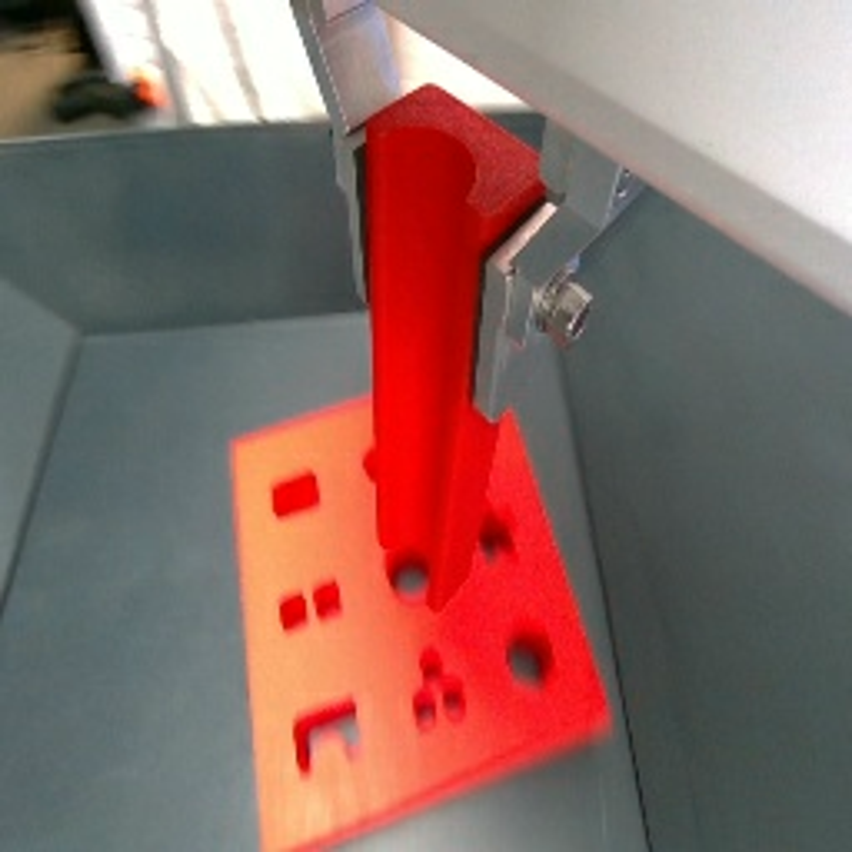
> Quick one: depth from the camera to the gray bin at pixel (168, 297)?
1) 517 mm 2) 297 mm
1)
